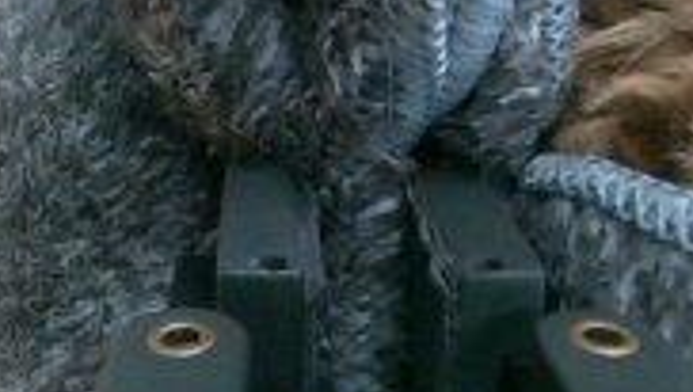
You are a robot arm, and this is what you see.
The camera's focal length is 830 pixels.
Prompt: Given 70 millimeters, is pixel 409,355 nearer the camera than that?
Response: no

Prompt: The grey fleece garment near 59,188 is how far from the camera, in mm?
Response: 115 millimeters

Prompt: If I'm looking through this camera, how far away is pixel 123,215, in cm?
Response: 11.4 centimeters

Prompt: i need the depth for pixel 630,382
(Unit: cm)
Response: 7.1 centimeters

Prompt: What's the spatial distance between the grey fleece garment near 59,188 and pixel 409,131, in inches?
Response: 2.0 inches

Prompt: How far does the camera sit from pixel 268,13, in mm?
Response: 103 millimeters

